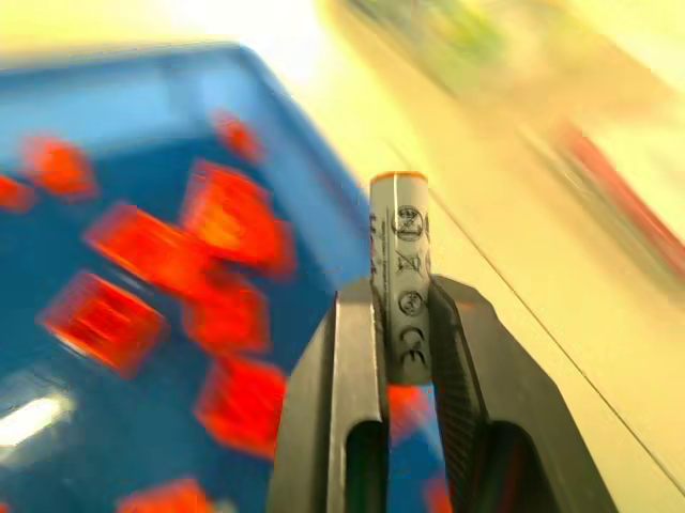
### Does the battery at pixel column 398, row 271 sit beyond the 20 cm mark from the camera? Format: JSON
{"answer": false}

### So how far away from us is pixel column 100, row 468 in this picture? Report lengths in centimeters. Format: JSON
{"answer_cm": 16}

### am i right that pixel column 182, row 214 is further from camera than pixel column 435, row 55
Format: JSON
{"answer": false}

